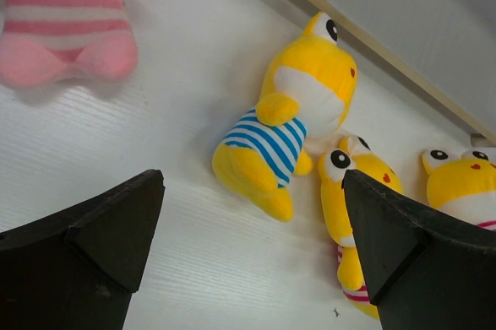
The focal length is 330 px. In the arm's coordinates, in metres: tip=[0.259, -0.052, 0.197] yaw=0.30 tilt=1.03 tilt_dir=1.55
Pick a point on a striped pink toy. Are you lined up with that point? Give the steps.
Striped pink toy: at (67, 29)
Going straight down, the gripper lands at: (166, 167)
Gap right in the picture ≈ -0.081 m
Gap up in the picture ≈ 0.095 m
Picture right, in the arm's axes = (cos(yaw), sin(yaw)) = (cos(0.30), sin(0.30)) = (0.955, 0.296)
Picture up, in the arm's axes = (-sin(yaw), cos(yaw)) = (-0.296, 0.955)
Move = gap right × picture right + gap up × picture up = -0.081 × (0.955, 0.296) + 0.095 × (-0.296, 0.955) = (-0.105, 0.067) m
Target = tip + move = (0.259, -0.052) + (-0.105, 0.067) = (0.154, 0.015) m
Length of the move = √((-0.105)² + 0.067²) = 0.125 m
Lined up (within 0.02 m)? 0.125 ≥ 0.02, so no
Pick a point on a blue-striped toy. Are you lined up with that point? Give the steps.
Blue-striped toy: at (311, 78)
Going straight down, the gripper lands at: (166, 167)
Gap right in the picture ≈ 0.107 m
Gap up in the picture ≈ 0.080 m
Picture right, in the arm's axes = (cos(yaw), sin(yaw)) = (cos(0.30), sin(0.30)) = (0.955, 0.296)
Picture up, in the arm's axes = (-sin(yaw), cos(yaw)) = (-0.296, 0.955)
Move = gap right × picture right + gap up × picture up = 0.107 × (0.955, 0.296) + 0.080 × (-0.296, 0.955) = (0.079, 0.108) m
Target = tip + move = (0.259, -0.052) + (0.079, 0.108) = (0.338, 0.056) m
Length of the move = √(0.079² + 0.108²) = 0.134 m
Lined up (within 0.02 m)? 0.134 ≥ 0.02, so no
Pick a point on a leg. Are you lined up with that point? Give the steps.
Leg: at (24, 65)
Going straight down, the gripper lands at: (166, 167)
Gap right in the picture ≈ -0.106 m
Gap up in the picture ≈ 0.070 m
Picture right, in the arm's axes = (cos(yaw), sin(yaw)) = (cos(0.30), sin(0.30)) = (0.955, 0.296)
Picture up, in the arm's axes = (-sin(yaw), cos(yaw)) = (-0.296, 0.955)
Move = gap right × picture right + gap up × picture up = -0.106 × (0.955, 0.296) + 0.070 × (-0.296, 0.955) = (-0.122, 0.035) m
Target = tip + move = (0.259, -0.052) + (-0.122, 0.035) = (0.137, -0.017) m
Length of the move = √((-0.122)² + 0.035²) = 0.127 m
Lined up (within 0.02 m)? 0.127 ≥ 0.02, so no
